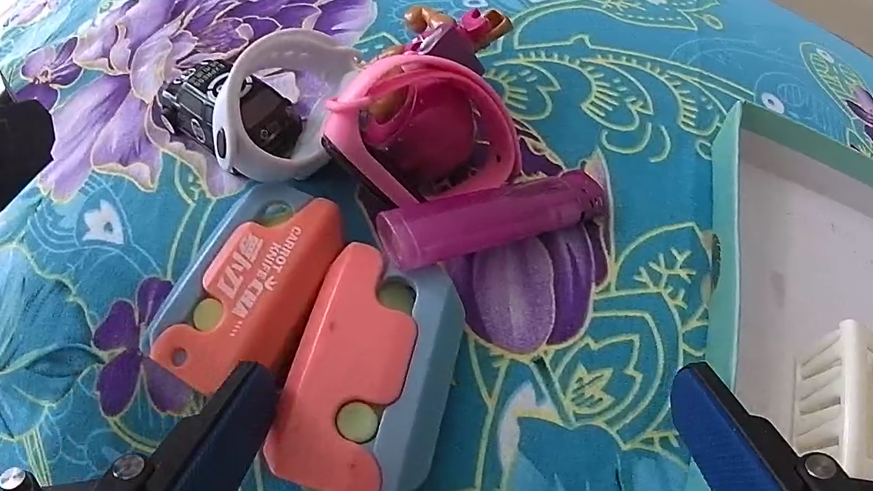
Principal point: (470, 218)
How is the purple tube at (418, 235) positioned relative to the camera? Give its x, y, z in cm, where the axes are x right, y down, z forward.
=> (-1.4, 0.1, 13.1)
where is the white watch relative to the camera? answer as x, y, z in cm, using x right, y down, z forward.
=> (-5.9, -6.4, 15.0)
